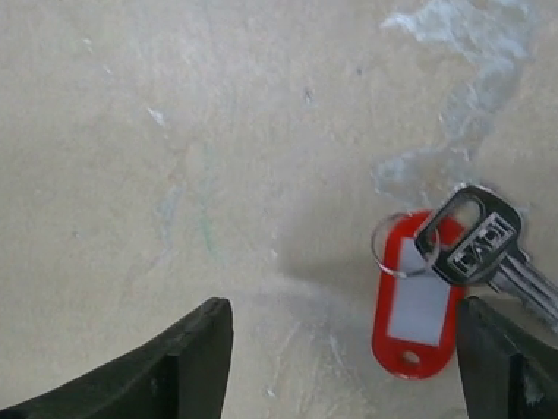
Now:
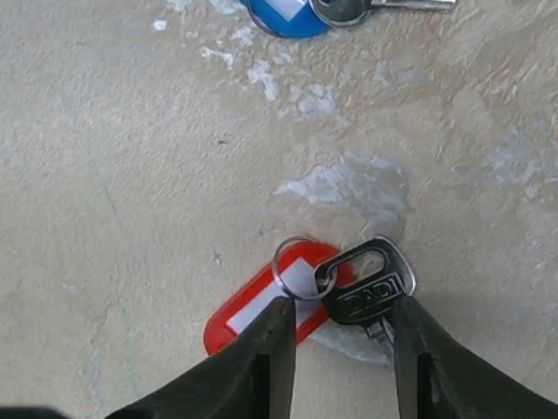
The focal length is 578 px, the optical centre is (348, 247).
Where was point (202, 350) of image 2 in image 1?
[278, 201]
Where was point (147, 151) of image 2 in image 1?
out of view
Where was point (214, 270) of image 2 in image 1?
[303, 110]
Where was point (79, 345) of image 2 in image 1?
[158, 179]
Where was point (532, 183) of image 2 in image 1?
out of view
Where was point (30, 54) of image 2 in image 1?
out of view
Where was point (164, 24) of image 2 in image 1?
out of view
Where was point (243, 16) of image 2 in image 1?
out of view
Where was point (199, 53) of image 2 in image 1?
out of view
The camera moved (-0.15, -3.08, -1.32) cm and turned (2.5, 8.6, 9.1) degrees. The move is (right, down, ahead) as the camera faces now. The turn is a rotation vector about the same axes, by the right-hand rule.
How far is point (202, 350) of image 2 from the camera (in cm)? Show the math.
In image 1: (278, 201)
Lens distortion: small
Corrected for the turn = (278, 201) rotated by (-2.5, -8.6, -9.1) degrees = (184, 244)
Disparity in y = 244 - 350 = -106 px
Pixels from centre = 244 - 247 = -3 px
Depth = (focal length · move down - pixels from centre · move ahead) / disparity = (578 · (-3.08) - (-3) · (-1.32)) / (-106) = (-1780.24 - 3.96) / (-106) = -1784.2 / (-106) = 16.8 cm
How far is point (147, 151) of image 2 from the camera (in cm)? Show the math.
In image 1: out of view, so can't triangulate
Depth ≈ 14.9 cm
